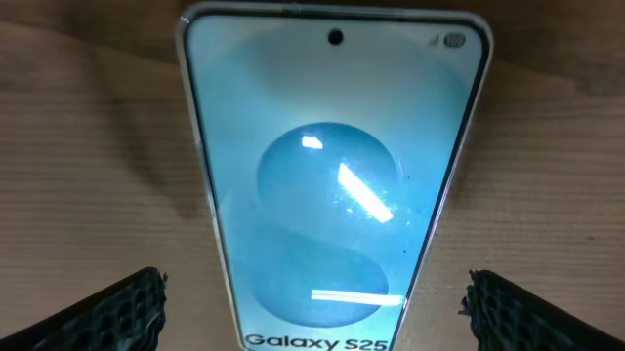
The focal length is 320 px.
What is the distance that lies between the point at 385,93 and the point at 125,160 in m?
0.079

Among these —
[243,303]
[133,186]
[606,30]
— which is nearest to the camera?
[606,30]

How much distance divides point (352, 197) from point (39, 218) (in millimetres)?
109

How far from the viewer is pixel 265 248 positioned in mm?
111

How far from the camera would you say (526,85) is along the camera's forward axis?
83mm

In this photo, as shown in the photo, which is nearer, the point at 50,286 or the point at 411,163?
the point at 411,163

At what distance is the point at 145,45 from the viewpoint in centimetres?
7.7

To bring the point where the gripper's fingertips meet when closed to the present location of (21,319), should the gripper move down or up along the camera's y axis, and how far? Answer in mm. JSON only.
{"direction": "down", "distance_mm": 32}

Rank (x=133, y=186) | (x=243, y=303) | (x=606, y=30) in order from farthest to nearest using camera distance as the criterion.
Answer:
(x=243, y=303) > (x=133, y=186) > (x=606, y=30)

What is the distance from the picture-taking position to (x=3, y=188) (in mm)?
102

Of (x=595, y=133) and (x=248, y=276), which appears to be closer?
(x=595, y=133)

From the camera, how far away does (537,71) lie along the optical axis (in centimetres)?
8.1

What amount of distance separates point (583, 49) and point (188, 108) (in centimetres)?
10.2

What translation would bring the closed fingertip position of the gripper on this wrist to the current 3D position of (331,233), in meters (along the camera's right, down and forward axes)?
(0.006, -0.015, 0.011)

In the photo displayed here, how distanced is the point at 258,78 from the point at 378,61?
2.9 cm

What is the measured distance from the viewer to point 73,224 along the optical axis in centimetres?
11.1

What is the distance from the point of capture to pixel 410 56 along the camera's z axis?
7.5 cm

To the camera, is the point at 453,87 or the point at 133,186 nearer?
the point at 453,87

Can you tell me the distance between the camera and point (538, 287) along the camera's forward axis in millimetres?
131

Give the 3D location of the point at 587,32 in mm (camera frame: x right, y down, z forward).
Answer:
(66, -35, 76)

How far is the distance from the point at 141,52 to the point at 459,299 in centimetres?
14.7

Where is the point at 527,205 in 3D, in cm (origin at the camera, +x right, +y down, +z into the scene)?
(7.2, 1.0, 10.6)

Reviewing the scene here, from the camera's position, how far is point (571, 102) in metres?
0.086

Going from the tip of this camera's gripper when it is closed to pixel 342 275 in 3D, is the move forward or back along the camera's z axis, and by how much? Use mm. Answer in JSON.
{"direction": "forward", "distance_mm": 22}

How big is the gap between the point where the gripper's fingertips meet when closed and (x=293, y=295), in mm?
33

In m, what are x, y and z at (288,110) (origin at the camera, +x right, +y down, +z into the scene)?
(-0.007, -0.017, 0.083)

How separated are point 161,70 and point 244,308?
0.097 meters
